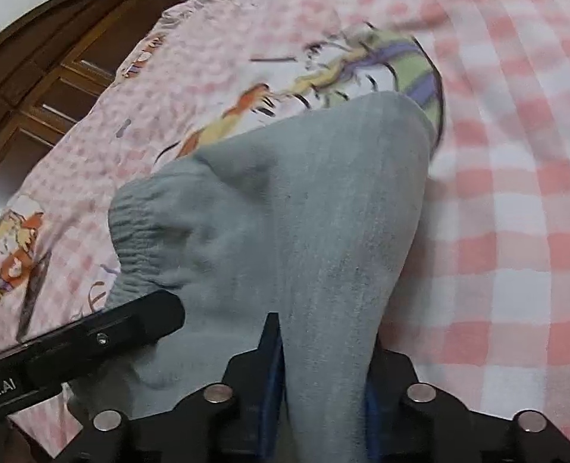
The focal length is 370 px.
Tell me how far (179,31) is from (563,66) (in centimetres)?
87.7

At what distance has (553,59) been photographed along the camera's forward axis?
129 mm

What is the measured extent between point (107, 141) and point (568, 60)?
2.278 feet

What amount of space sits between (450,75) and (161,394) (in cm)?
21.0

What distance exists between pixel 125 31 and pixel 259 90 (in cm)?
137.2

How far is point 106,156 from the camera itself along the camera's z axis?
58.0 cm

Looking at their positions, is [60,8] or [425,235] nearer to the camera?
[425,235]

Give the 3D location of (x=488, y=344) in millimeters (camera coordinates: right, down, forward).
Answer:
(66, 37, 102)

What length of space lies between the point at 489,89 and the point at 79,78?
1394 millimetres

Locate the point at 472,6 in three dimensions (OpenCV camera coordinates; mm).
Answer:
(116, -145, 179)

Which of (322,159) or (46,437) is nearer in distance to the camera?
(322,159)

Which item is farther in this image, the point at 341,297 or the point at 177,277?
the point at 177,277

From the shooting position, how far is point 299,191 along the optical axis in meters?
0.122

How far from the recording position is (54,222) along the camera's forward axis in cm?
57.7

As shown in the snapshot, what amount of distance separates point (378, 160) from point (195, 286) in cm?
8.9

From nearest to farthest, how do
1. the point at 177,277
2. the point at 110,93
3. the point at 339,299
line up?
the point at 339,299 → the point at 177,277 → the point at 110,93

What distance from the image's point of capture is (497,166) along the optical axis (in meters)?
0.136

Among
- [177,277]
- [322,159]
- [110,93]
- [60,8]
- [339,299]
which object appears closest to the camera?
[339,299]

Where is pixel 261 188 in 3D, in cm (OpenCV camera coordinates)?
(-0.9, -1.7, 14.2)

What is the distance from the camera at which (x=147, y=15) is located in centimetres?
140.1

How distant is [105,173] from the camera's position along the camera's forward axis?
55.9cm

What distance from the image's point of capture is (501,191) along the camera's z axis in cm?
12.8

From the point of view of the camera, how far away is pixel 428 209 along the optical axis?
146 millimetres
